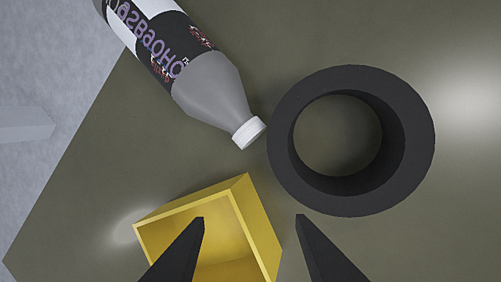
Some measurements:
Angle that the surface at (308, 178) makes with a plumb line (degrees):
0 deg
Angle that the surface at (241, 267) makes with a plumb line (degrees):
0 deg
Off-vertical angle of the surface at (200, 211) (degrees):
90 deg
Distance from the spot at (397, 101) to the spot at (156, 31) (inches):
7 in
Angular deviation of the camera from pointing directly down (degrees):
19 deg
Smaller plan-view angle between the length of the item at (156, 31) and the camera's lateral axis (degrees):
46 deg
